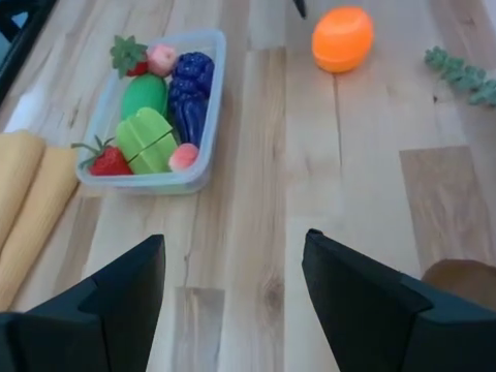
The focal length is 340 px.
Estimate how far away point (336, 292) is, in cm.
8.3
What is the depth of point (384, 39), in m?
0.32
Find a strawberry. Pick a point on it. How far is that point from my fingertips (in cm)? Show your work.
Where the fingertips would meet: at (231, 248), depth ≈ 11.0 cm
Strawberry: at (106, 164), depth ≈ 27.5 cm
Ahead = object depth - fingertip depth = 27.5 - 11.0 = 16.5 cm
Right of the fingertips ≈ -8.7 cm
Down from the fingertips ≈ -4.0 cm
Straight-line distance = sqrt(ahead^2 + right^2 + down^2) = sqrt(16.5^2 + (-8.7)^2 + (-4.0)^2) = 19.1 cm
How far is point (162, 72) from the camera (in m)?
0.33
